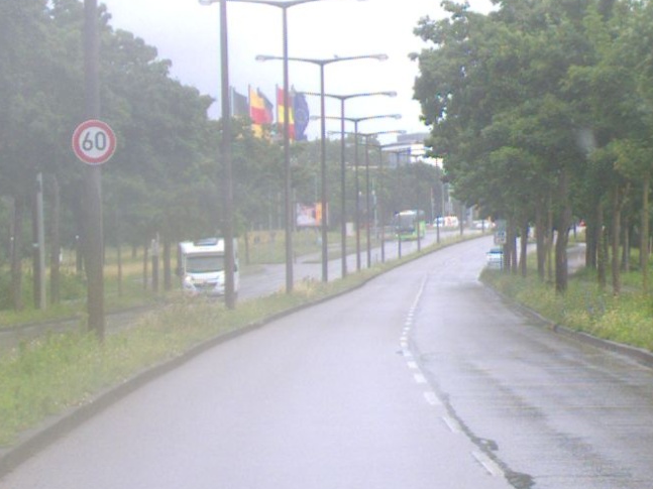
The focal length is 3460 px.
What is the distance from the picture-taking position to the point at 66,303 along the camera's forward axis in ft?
153

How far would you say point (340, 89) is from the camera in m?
47.0

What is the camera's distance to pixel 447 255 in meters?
47.1

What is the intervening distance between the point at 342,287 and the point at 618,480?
15.0 ft

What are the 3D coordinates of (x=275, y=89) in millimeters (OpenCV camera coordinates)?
(-702, -2103, 47085)

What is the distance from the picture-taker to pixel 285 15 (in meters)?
46.9

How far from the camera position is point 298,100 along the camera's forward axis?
4708cm

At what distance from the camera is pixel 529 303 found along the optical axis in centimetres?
4697

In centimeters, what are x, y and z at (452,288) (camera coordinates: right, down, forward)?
(171, 60, 4699)

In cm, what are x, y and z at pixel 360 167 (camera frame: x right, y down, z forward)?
(46, -104, 4701)

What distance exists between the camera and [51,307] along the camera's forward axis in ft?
154

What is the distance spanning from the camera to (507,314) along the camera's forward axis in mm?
46982

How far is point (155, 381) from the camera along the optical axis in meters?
39.4
